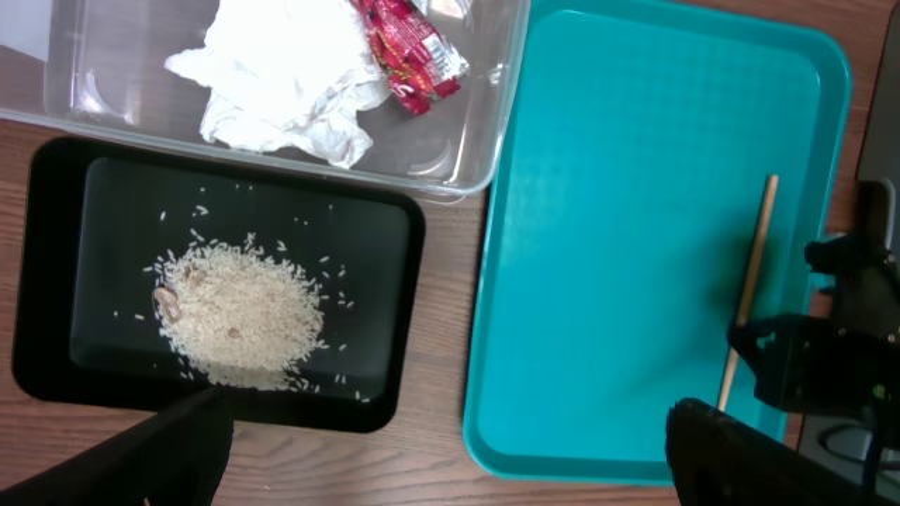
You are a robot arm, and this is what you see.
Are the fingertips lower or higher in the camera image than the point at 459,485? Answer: higher
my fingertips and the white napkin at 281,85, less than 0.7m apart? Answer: yep
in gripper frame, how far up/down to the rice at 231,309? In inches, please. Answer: down 5.1in
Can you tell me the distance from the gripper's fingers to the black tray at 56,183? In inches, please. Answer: roughly 14.8in
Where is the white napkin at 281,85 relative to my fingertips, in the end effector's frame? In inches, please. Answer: left 4.9in, then up 1.5in, then forward 11.1in
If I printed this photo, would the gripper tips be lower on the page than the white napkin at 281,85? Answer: yep
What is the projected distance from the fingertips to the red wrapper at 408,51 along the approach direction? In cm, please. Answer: roughly 29.8cm
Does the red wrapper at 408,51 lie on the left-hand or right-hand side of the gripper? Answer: left
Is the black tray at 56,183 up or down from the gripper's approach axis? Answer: down
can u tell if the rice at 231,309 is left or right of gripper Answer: left
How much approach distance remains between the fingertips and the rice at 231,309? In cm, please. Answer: roughly 23.8cm
